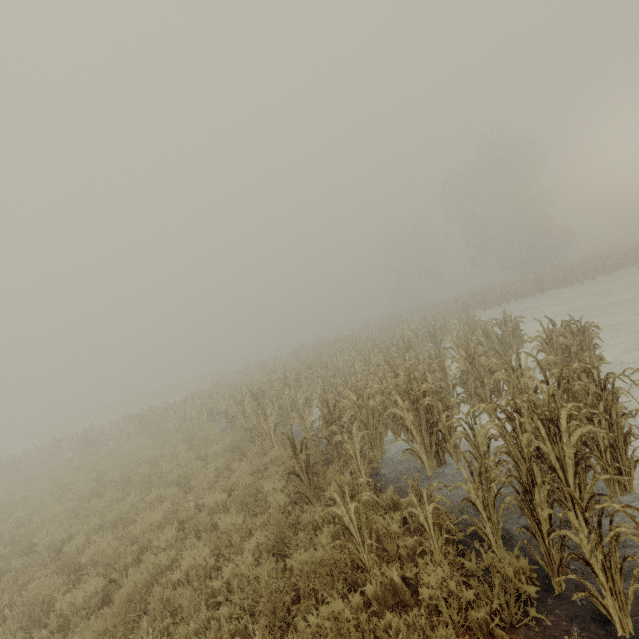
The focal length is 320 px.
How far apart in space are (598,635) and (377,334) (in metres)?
22.5

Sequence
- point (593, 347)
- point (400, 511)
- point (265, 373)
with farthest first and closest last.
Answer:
point (265, 373), point (593, 347), point (400, 511)

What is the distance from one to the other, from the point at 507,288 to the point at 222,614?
29.6 m

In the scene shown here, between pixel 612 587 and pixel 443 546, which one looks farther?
pixel 443 546

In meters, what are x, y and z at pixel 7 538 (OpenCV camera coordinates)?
(-9.49, 6.67, 9.72)

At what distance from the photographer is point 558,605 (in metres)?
3.36

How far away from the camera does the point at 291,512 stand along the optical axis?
18.1 feet

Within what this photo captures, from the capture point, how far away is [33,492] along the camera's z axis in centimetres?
1446

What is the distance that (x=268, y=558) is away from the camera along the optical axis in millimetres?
5105

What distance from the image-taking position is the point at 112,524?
874cm

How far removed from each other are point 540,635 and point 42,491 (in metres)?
19.0

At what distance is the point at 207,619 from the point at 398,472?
421 cm

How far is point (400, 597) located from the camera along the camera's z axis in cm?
397

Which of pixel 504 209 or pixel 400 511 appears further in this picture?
pixel 504 209

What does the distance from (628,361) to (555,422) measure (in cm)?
753

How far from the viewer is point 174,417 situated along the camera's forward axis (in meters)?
20.0

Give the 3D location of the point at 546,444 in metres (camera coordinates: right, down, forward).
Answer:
(2.92, 1.61, 4.11)

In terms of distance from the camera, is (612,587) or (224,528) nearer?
(612,587)

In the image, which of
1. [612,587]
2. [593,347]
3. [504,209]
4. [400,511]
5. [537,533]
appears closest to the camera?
[612,587]
